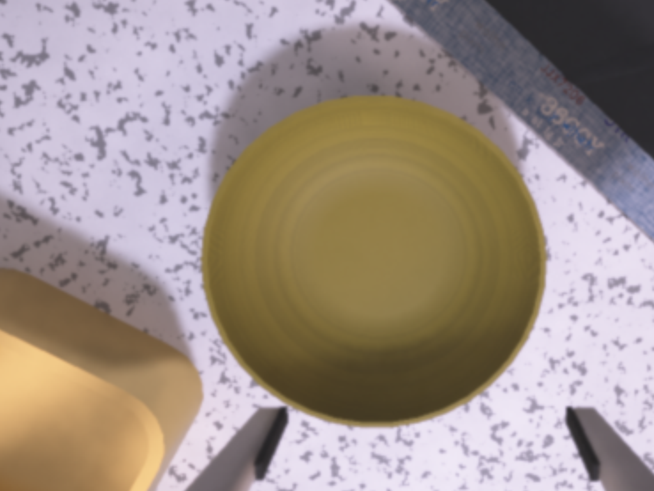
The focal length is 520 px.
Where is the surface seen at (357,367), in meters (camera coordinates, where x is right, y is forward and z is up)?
(0.019, 0.283, -0.067)

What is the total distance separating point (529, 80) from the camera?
2.704ft

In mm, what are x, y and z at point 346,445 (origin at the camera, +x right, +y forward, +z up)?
(14, 311, -119)

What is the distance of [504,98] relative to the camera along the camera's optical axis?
0.837 meters

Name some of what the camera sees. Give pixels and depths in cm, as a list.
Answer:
- bin (4, 458): 33.9 cm
- bowl (373, 261): 27.9 cm

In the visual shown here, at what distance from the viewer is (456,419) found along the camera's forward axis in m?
0.297

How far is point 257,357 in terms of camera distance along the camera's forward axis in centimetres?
27.1

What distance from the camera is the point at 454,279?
274mm

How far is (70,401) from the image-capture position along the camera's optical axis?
32.5 cm

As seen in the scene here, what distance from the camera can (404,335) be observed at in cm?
28.4

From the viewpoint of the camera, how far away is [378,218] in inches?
10.75
